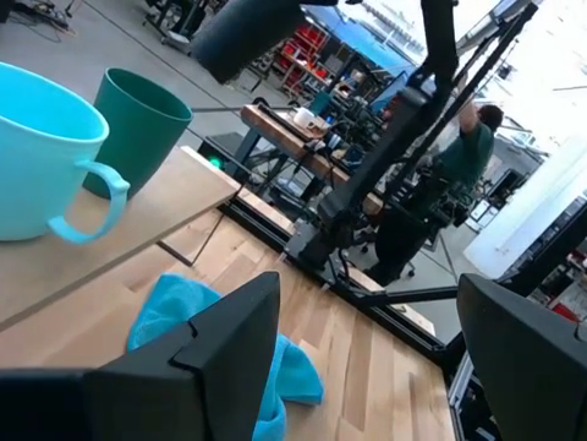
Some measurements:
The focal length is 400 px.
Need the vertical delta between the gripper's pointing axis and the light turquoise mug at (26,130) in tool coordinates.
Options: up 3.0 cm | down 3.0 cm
up 3.0 cm

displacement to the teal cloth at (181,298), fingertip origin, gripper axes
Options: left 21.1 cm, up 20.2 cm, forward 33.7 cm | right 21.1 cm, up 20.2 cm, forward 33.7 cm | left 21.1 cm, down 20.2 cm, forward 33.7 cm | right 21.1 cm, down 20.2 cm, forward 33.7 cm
left 21.1 cm, down 20.2 cm, forward 33.7 cm

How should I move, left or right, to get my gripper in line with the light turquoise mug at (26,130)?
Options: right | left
left

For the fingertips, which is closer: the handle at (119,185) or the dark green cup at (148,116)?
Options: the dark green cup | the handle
the handle

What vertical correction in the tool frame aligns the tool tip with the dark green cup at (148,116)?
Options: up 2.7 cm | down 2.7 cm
up 2.7 cm

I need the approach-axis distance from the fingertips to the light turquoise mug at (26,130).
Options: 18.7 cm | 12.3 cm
12.3 cm

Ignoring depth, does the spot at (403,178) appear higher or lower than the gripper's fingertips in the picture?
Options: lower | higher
higher

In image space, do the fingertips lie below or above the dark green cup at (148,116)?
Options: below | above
below

